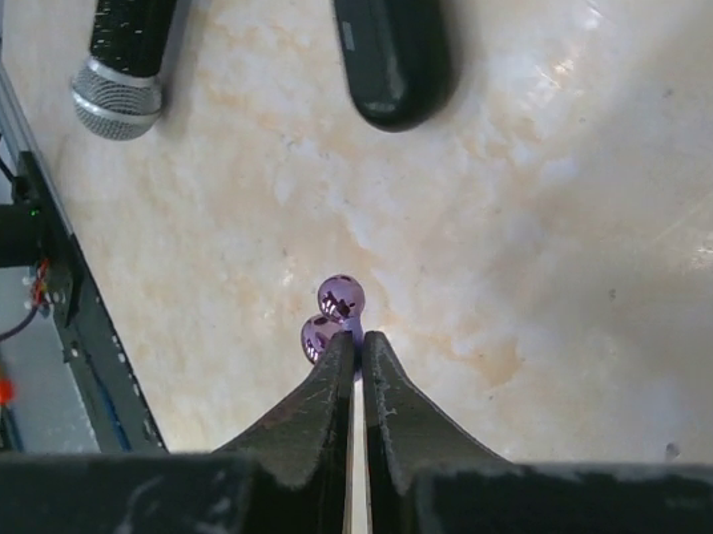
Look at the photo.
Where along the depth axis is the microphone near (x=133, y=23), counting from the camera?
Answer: Roughly 30.8 centimetres from the viewpoint.
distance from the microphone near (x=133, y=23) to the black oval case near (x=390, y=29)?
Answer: Around 19.0 centimetres, point to point.
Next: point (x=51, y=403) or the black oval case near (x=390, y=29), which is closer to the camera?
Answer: The black oval case near (x=390, y=29).
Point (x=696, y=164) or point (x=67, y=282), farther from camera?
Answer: Point (x=67, y=282), it's more distant.
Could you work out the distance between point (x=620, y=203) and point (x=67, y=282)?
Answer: Roughly 51.1 centimetres in a straight line.
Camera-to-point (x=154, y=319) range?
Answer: Point (x=154, y=319) sits about 41.1 centimetres away.
